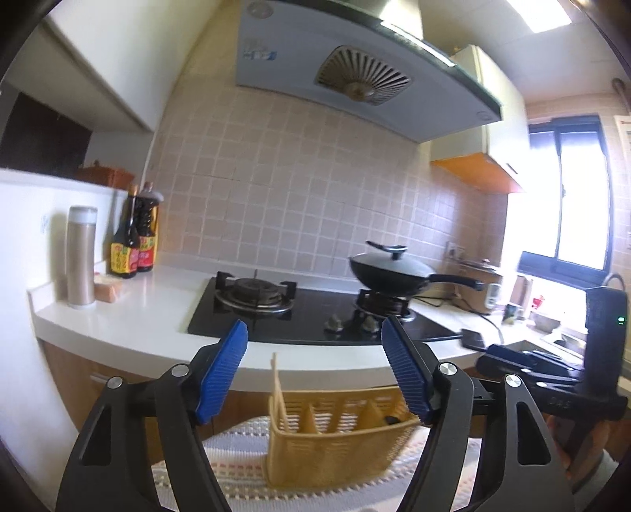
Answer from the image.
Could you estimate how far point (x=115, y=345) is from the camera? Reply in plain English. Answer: It's roughly 0.269 m from the lens.
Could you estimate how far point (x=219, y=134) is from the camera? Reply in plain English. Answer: It's roughly 0.780 m from the lens.
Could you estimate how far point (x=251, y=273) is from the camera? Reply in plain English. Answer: It's roughly 0.891 m from the lens.
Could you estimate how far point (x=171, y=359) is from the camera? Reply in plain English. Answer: It's roughly 0.302 m from the lens.
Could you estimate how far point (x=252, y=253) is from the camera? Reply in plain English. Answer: It's roughly 0.902 m from the lens.
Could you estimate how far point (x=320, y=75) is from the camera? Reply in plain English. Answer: It's roughly 0.703 m from the lens.
